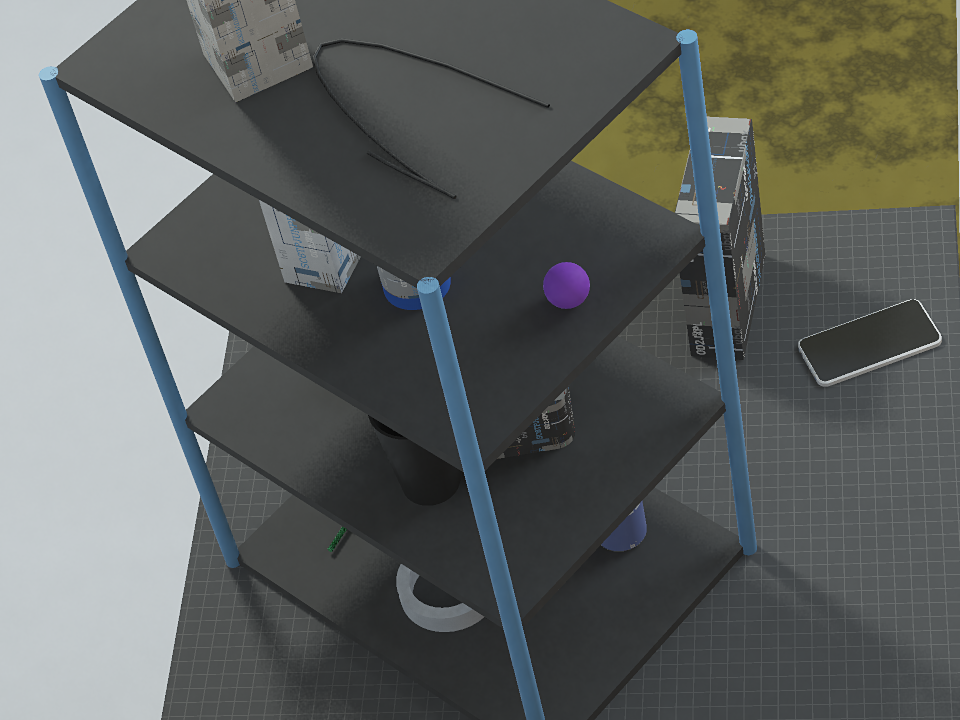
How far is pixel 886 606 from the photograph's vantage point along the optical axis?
254.6cm

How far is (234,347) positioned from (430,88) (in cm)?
86.3

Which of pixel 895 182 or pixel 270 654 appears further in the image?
pixel 895 182

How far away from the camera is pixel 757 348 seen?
9.125ft

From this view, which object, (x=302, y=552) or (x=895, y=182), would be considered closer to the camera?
(x=302, y=552)

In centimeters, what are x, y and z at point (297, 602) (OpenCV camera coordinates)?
(-18.7, 24.8, 265.4)

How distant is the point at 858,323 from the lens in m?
2.772

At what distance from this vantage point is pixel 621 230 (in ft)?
7.462

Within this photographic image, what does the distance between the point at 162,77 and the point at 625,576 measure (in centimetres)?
75.9

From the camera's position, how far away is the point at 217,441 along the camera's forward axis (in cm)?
249.4

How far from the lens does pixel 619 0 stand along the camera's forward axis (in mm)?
2895

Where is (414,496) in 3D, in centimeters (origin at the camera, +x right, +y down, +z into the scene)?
(-6.0, 12.6, 239.5)

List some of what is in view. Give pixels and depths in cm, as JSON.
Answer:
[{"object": "phone", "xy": [869, 342], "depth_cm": 275.3}, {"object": "box", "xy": [734, 233], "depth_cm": 265.2}]

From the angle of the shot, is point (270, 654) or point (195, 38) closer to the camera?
point (195, 38)

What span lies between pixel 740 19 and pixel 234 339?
670 millimetres

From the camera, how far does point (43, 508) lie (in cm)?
384.7

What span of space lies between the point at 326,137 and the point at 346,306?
23.4 cm

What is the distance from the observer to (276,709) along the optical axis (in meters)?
2.576
